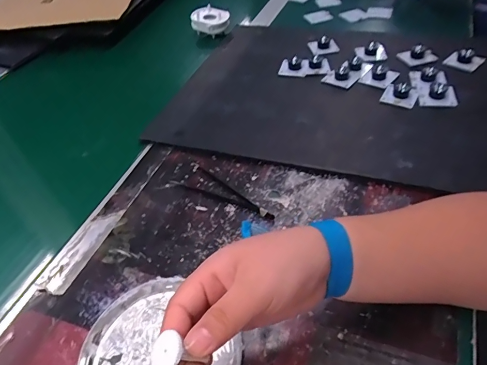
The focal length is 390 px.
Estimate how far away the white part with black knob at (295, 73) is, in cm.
60.2
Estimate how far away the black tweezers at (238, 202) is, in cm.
43.4
